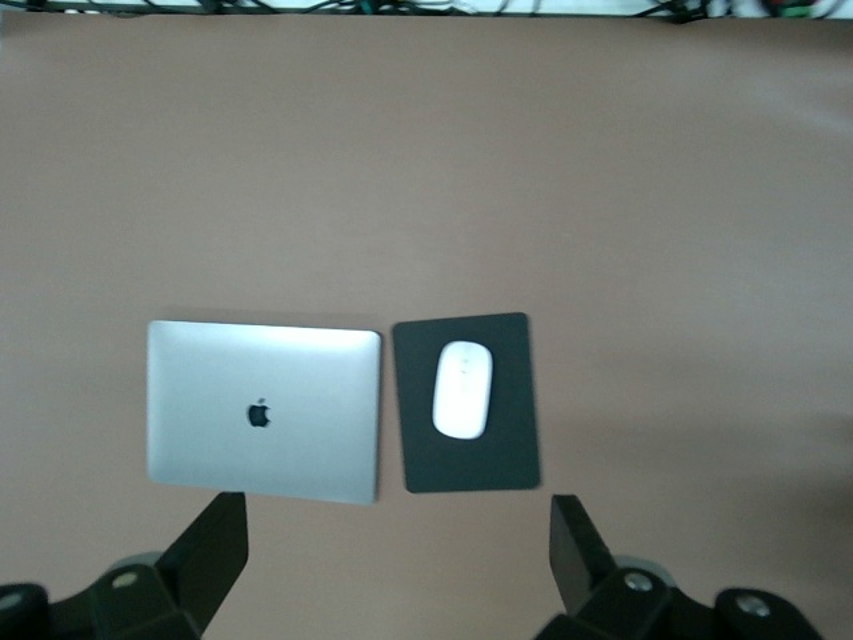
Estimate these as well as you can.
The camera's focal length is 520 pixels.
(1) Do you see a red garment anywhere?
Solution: No.
(2) Do you see a mouse anywhere?
Solution: Yes.
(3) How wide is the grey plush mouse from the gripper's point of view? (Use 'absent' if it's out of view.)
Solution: absent
